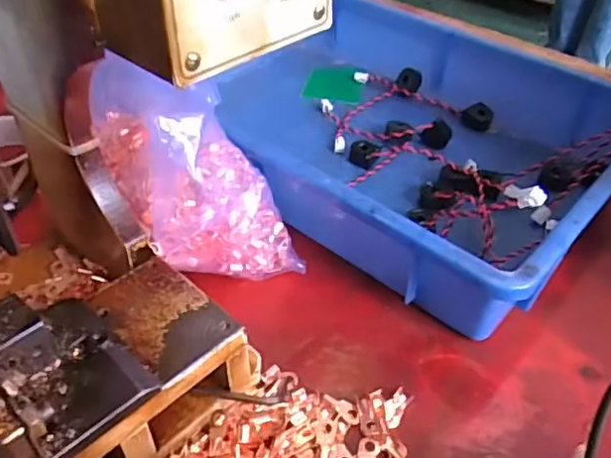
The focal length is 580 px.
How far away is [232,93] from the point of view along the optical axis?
0.60 m

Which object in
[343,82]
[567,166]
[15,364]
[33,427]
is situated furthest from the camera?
[343,82]

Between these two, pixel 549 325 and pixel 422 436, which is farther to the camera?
pixel 549 325

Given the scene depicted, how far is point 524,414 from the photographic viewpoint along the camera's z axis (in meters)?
0.35

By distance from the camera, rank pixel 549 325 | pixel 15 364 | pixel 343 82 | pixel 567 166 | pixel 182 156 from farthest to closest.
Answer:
pixel 343 82 → pixel 567 166 → pixel 549 325 → pixel 182 156 → pixel 15 364

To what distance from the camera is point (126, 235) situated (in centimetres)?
34.6

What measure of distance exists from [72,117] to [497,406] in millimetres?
300

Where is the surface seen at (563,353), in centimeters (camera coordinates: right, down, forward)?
(17.0, 8.2, 38.0)

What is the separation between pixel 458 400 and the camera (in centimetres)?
35.4

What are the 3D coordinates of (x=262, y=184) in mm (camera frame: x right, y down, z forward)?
(-30, -31, 399)

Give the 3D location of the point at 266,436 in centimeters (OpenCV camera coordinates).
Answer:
(-2.2, 11.7, 32.3)

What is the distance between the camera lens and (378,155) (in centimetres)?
51.9

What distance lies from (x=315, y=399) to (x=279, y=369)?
30 millimetres

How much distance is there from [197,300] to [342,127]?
0.937ft

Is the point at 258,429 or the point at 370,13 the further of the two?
the point at 370,13

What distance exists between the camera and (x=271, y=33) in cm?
26.9

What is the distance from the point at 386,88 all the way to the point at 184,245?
1.052ft

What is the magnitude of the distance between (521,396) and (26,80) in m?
0.35

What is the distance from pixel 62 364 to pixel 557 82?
0.46 meters

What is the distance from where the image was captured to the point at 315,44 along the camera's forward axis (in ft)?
2.22

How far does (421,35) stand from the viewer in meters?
0.60

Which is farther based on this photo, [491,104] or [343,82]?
[343,82]

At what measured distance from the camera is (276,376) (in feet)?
1.18
